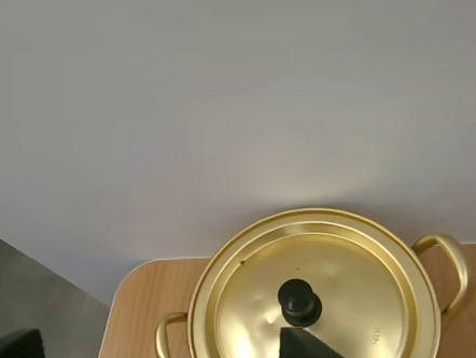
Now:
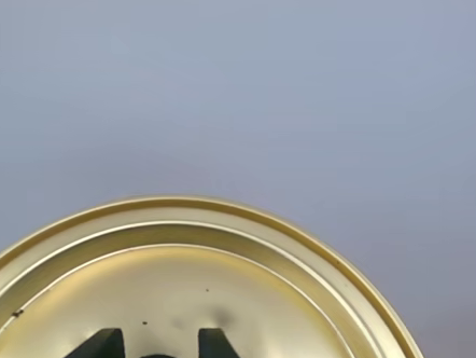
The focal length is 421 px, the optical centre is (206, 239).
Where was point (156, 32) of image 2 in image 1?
out of view
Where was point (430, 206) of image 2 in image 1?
out of view
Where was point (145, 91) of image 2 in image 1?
out of view
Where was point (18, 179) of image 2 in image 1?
out of view
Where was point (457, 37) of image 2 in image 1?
out of view
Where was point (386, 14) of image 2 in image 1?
out of view
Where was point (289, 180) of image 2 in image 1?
out of view
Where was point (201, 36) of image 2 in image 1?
out of view
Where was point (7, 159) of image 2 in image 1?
out of view
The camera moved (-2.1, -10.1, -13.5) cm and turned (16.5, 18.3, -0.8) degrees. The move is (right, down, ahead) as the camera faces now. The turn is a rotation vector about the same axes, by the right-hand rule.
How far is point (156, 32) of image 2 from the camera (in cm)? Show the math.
Same point in image 1: out of view, so can't triangulate
Estimated depth ≈ 19.3 cm
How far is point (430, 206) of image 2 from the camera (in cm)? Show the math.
Same point in image 1: out of view, so can't triangulate
Estimated depth ≈ 28.0 cm
